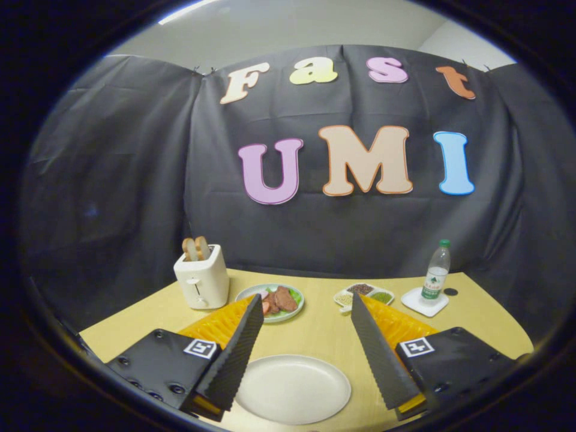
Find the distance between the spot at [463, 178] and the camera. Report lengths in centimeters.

55.8 centimeters

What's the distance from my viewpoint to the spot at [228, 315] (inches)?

4.2 inches

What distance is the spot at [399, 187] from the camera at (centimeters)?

65.6 centimeters

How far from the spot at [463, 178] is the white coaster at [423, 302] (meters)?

0.602 meters

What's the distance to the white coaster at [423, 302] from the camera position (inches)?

16.2 inches

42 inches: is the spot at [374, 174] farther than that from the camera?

No

